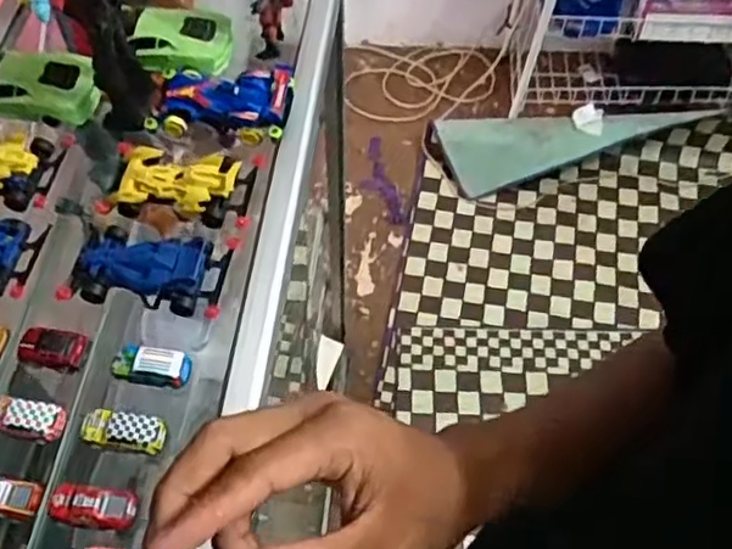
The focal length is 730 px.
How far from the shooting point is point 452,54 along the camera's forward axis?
2.447 meters

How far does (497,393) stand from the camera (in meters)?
1.788

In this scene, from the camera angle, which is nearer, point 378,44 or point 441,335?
point 441,335

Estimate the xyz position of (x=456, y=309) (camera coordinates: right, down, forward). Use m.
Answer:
(0.232, 0.092, 1.913)

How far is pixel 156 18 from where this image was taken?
30.77 inches

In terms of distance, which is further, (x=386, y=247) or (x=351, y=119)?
(x=351, y=119)

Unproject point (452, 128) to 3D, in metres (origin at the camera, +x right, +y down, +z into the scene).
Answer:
(0.251, -0.427, 2.167)

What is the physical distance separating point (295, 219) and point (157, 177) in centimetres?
64.5

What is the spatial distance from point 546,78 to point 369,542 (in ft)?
6.842

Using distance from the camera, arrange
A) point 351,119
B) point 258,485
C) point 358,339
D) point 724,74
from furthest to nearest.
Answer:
point 351,119, point 724,74, point 358,339, point 258,485

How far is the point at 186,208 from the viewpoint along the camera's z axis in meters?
0.670

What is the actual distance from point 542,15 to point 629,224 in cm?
61.5

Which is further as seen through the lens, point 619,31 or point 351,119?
point 351,119

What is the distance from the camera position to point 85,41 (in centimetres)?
67.1

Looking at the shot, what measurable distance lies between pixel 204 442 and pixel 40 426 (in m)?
0.318

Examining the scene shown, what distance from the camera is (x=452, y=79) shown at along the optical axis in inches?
93.43

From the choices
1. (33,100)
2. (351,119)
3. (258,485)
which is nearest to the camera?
(258,485)

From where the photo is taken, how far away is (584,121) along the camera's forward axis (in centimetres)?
210.1

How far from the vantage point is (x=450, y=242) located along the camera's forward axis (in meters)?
2.044

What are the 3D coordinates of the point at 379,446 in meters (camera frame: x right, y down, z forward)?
(0.006, 0.074, 0.313)

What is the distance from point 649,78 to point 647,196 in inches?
12.80

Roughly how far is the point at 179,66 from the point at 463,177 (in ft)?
4.809

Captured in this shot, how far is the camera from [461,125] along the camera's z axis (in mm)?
2146
